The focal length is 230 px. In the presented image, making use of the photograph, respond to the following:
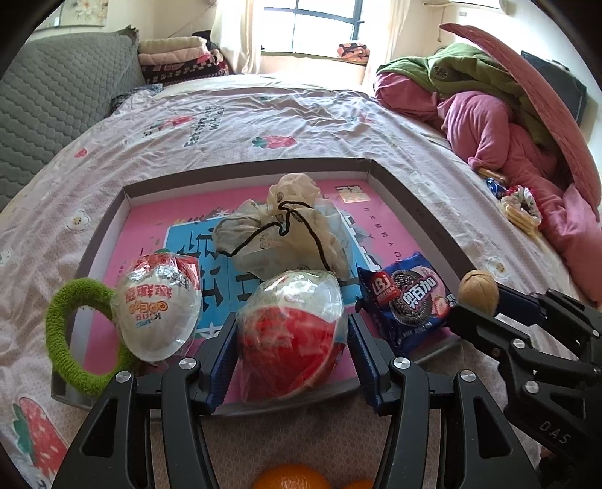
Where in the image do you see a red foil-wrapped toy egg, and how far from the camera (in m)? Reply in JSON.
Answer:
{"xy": [289, 339], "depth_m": 0.083}

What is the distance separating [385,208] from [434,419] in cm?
20.3

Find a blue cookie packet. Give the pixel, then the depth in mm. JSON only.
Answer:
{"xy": [410, 301], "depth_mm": 123}

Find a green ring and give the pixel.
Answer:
(59, 339)

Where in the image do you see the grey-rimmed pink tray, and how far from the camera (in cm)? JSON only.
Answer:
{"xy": [410, 211], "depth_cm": 21.0}

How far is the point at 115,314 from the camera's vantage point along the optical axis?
0.086m

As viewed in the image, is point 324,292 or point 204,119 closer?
point 324,292

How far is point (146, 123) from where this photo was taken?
40.3cm

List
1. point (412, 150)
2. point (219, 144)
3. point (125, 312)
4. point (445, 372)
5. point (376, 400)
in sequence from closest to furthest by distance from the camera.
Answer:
point (376, 400) → point (125, 312) → point (445, 372) → point (219, 144) → point (412, 150)

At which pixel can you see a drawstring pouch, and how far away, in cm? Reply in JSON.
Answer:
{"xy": [286, 230], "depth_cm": 13.8}

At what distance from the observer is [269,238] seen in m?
0.139

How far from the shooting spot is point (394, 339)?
0.119 meters

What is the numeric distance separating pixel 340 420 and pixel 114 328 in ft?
0.525

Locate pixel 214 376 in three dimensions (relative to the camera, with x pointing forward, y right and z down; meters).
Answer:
(0.070, -0.029, 0.042)

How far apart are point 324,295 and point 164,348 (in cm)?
7.6

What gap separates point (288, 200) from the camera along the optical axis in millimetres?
146

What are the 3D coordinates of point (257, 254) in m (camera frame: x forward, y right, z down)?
(0.141, -0.024, -0.002)

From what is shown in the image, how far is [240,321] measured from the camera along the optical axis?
100 mm

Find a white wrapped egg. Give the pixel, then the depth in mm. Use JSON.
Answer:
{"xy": [158, 308], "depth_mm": 90}

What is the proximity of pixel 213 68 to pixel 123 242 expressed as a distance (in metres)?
1.770

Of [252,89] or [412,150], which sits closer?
[412,150]

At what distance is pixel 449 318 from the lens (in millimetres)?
110

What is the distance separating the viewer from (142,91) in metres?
0.586
